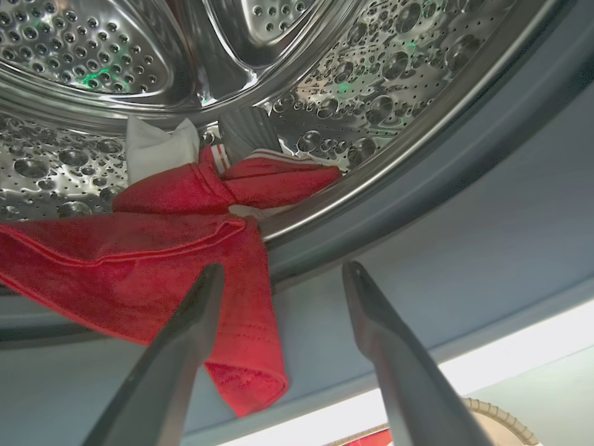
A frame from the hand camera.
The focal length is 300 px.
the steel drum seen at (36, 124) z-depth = 29.8 cm
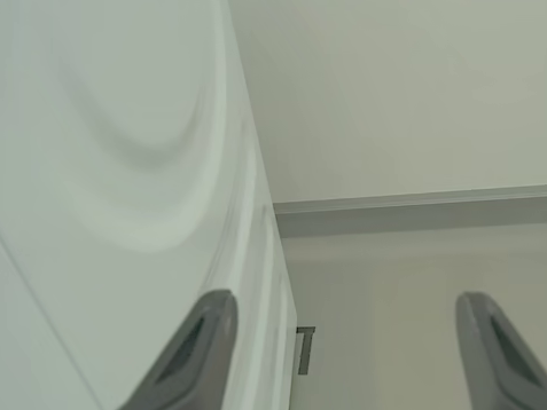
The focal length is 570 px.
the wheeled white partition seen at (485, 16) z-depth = 70.2 cm
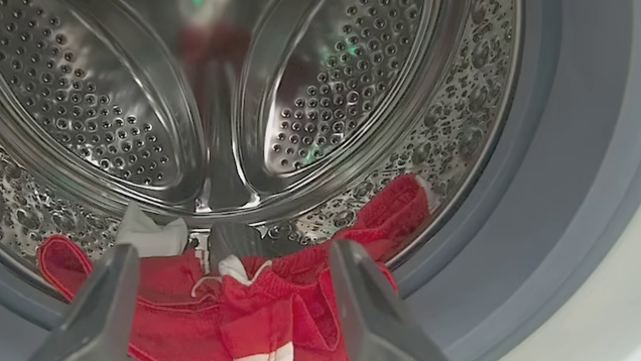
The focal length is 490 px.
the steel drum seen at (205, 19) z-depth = 46.5 cm
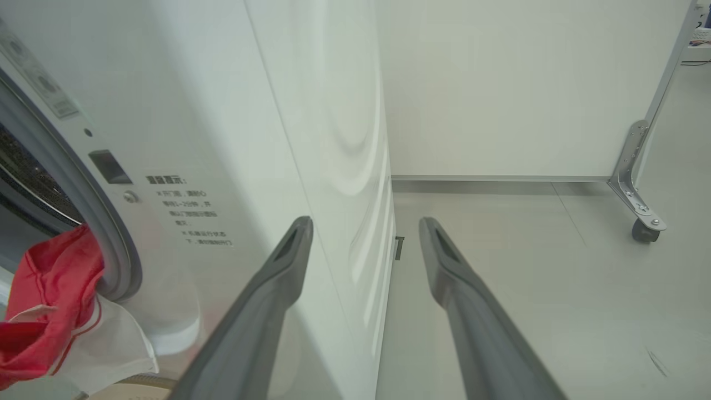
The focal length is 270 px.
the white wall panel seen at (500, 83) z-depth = 62.1 cm
